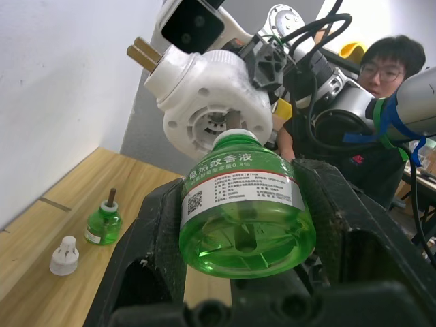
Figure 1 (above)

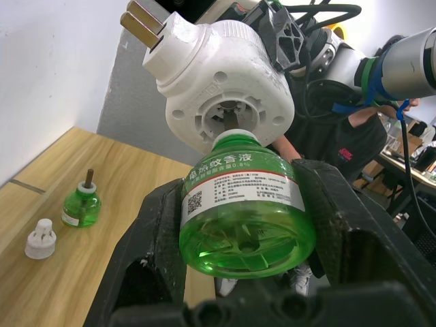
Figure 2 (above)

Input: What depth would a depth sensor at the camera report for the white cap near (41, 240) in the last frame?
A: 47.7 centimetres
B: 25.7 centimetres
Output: B: 25.7 centimetres
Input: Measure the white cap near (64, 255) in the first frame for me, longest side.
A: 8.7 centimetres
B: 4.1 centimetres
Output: B: 4.1 centimetres
